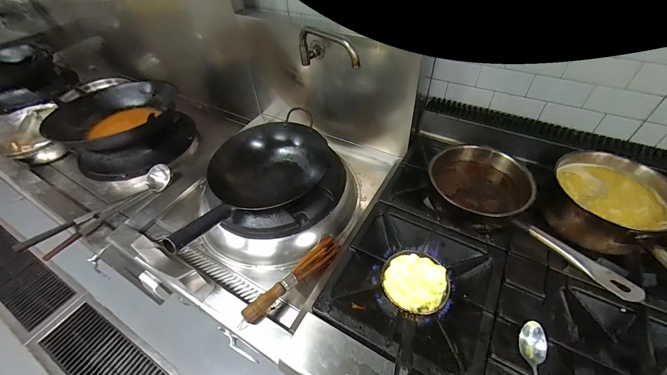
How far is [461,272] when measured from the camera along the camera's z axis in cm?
60.6

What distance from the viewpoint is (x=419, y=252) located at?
57.4 cm

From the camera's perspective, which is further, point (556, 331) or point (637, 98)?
point (637, 98)

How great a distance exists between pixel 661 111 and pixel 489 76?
37.5cm

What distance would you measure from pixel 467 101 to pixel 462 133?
3.89 inches

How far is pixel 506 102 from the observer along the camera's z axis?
80.2cm

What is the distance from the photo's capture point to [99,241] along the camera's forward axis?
30.80 inches

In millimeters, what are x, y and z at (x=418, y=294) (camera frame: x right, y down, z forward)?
(151, 191, 514)

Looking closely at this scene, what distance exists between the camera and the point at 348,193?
844mm

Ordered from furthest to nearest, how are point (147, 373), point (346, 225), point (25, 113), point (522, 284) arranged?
point (147, 373), point (25, 113), point (346, 225), point (522, 284)

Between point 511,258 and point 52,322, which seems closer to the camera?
point 511,258

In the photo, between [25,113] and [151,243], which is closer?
[151,243]

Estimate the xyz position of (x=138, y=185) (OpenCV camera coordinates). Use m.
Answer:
(-0.715, -0.008, 1.058)

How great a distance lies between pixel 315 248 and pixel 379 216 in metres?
0.178

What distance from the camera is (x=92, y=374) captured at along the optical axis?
4.280 ft

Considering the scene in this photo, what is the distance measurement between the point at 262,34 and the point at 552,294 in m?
1.033

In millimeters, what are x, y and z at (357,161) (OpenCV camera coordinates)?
(84, -88, 993)

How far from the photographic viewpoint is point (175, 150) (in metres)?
1.133

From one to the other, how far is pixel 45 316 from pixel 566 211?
2.185 metres

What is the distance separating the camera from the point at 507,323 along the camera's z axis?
509 millimetres

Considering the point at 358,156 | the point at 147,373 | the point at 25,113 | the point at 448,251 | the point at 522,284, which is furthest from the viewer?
the point at 147,373

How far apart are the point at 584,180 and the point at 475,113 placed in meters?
0.326

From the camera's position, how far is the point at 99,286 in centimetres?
127.5
